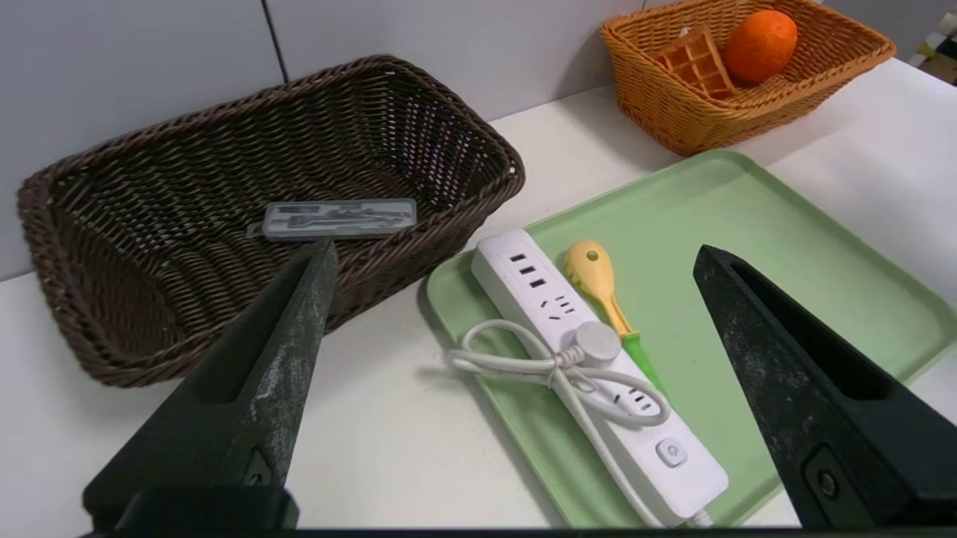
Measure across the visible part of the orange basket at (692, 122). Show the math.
Actual span ≈ 29.4 cm
Edge pixels: (618, 95), (872, 30)
Span in pixels = √((872 − 618)² + (95 − 30)²) = 262 px
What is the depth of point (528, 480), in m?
0.312
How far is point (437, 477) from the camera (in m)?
0.310
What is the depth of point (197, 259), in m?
0.394
